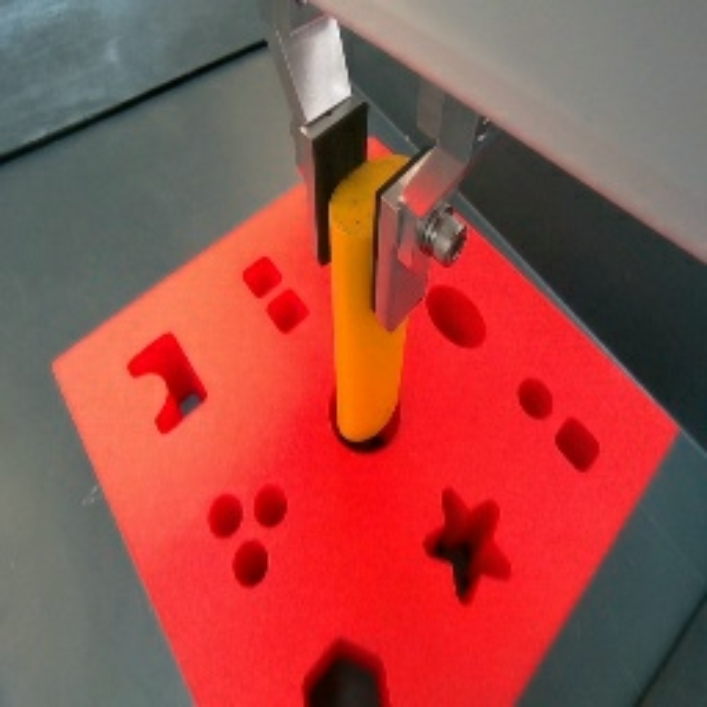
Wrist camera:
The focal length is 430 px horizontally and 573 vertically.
Determine whether point column 109, row 67 is positioned at a distance of less than 7.2 in from the camera. (yes/no)
=> no
For this image, determine the depth of point column 37, row 642. Report lengths in inches.
=> 8.4
Give me the difference in range between point column 680, row 606 and point column 318, row 631, the first being farther. Report lengths in inches.
=> 2.1
How long would a straight line from point column 37, row 642 to point column 294, row 407 be? Report lengths in inches.
=> 6.1
Depth estimate for point column 553, row 678, please. Report lengths in inches.
=> 8.3
Need depth of point column 230, row 354 from the camera. Report lengths in inches.
=> 9.0
